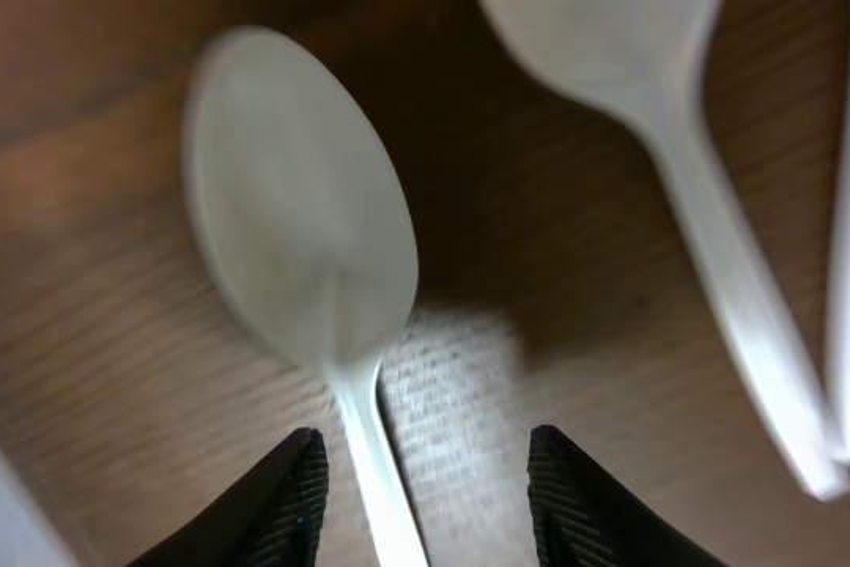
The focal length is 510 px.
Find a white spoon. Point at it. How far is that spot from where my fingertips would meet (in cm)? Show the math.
Where the fingertips would meet: at (417, 469), depth ≈ 9.5 cm
White spoon: at (299, 213), depth ≈ 10.1 cm
Forward = object depth - fingertip depth = 10.1 - 9.5 = 0.6 cm
Right of the fingertips ≈ -2.3 cm
Down from the fingertips ≈ -4.8 cm
Total distance = √(forward² + right² + down²) = √(0.6² + (-2.3)² + (-4.8)²) = 5.4 cm
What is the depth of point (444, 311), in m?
0.108
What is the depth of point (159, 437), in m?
0.120
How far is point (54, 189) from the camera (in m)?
0.101
